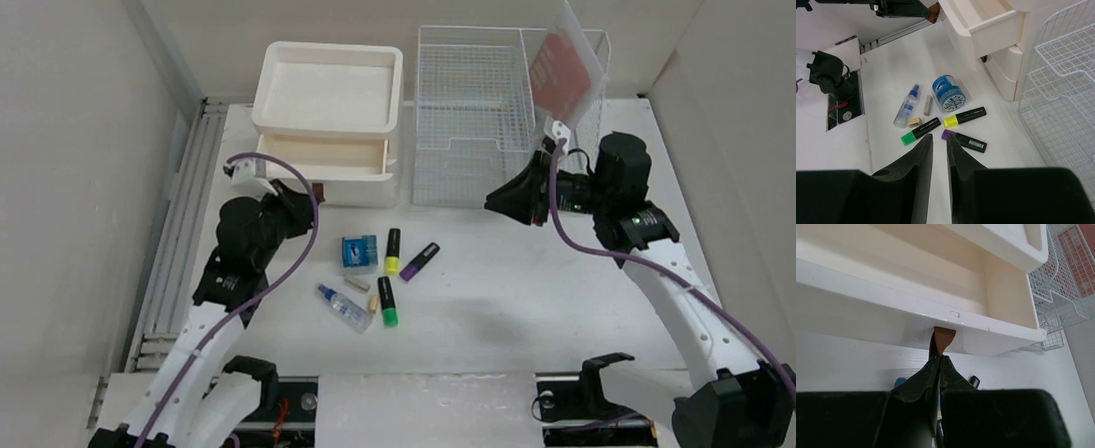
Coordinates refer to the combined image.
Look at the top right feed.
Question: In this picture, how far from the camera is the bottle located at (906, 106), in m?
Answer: About 0.491 m.

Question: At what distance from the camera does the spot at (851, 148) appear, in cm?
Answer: Its depth is about 48.8 cm.

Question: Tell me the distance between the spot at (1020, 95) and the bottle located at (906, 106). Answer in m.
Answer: They're about 0.286 m apart.

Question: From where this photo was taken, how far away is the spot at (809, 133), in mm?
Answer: Its depth is about 549 mm.

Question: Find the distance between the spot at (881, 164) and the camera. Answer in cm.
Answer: The spot at (881, 164) sits about 44.7 cm away.

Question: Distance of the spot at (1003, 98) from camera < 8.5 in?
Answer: No

